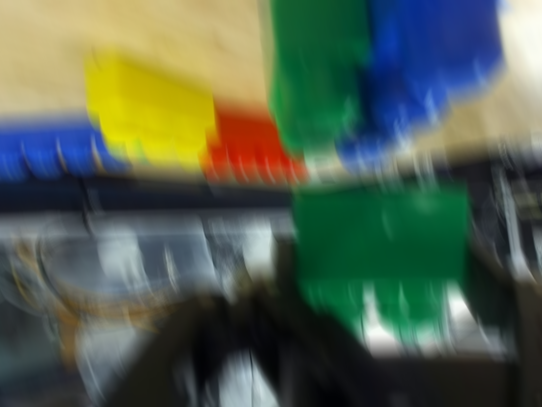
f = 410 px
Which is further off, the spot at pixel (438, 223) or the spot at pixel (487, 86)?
the spot at pixel (487, 86)
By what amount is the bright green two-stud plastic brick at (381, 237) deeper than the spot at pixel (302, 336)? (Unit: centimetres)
5.0 cm
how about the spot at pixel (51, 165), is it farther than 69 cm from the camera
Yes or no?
no
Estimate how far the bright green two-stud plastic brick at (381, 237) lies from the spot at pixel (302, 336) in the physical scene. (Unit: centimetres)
6.1 cm
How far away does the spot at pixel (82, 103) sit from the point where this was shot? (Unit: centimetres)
36.1 cm
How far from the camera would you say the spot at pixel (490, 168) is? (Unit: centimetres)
79.1 cm
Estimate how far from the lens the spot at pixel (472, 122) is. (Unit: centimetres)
51.9 cm
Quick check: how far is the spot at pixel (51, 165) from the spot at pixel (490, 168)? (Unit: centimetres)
74.7 cm
